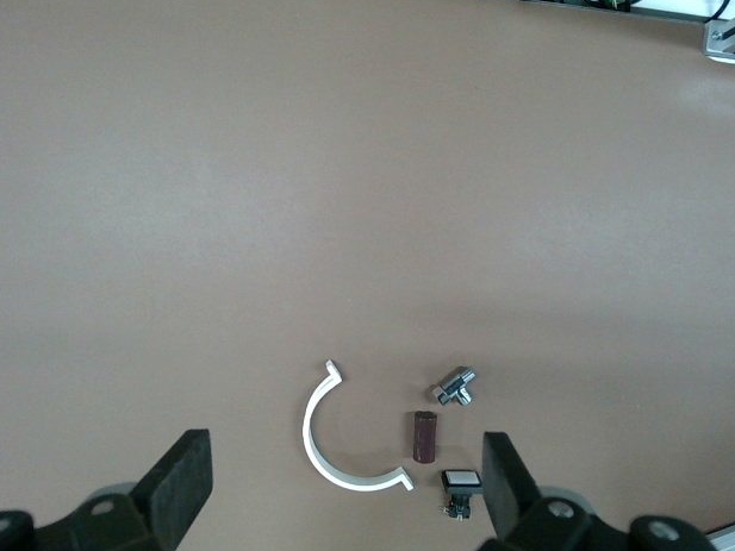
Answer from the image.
the depth at the point at column 62, row 248 in inches? A rough figure will do. Don't use digits.

twenty-three inches

I'd like the distance from the camera to the point at column 143, row 271. (in inches) A rough figure will do. Don't use digits.

twenty-three inches

Depth to the point at column 631, row 111, please. (in inches) A rough figure will do. Don't use digits.

twenty-four inches

How far does the camera sit from the point at column 68, row 54 in inches? A rough figure will do. Don't use digits.

twenty-two inches

how far the point at column 722, row 181 from the point at column 640, row 321
(in inches) A rough figure will do. Don't use digits.

nine inches

